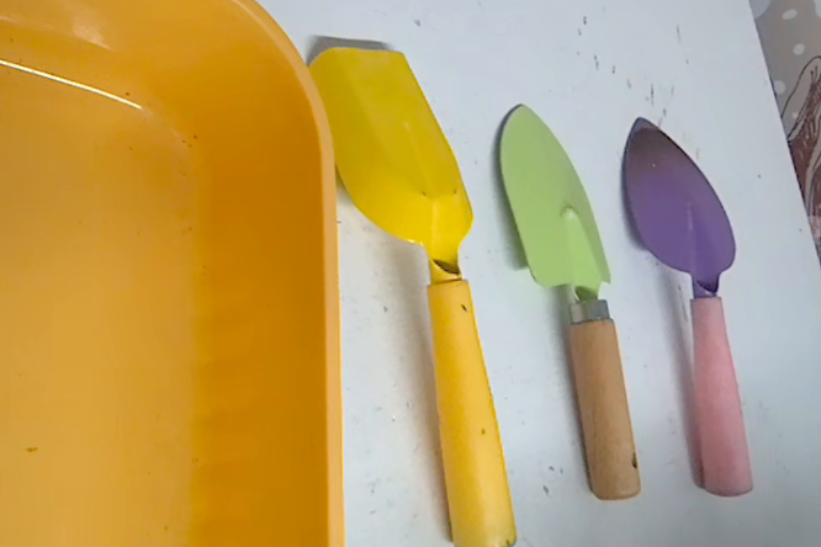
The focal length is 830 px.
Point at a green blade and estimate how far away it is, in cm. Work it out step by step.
Pixel: (560, 237)
Edges: (516, 108), (577, 290)
Apparent span = sqrt((577 - 516)^2 + (290 - 108)^2) = 192 px
True span: about 9.4 cm
Depth = focal length * true span / apparent span = 830 * 9.4 / 192 = 40.6 cm
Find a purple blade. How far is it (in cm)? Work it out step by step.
Pixel: (667, 191)
Edges: (626, 146), (721, 273)
Apparent span = sqrt((721 - 626)^2 + (273 - 146)^2) = 159 px
True span: about 8.9 cm
Depth = focal length * true span / apparent span = 830 * 8.9 / 159 = 46.5 cm
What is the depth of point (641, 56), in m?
0.550
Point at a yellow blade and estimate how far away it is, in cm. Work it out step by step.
Pixel: (396, 160)
Edges: (342, 47), (442, 264)
Apparent span = sqrt((442 - 342)^2 + (264 - 47)^2) = 239 px
True span: about 9.6 cm
Depth = focal length * true span / apparent span = 830 * 9.6 / 239 = 33.3 cm
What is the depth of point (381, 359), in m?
0.339
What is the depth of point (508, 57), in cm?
45.0
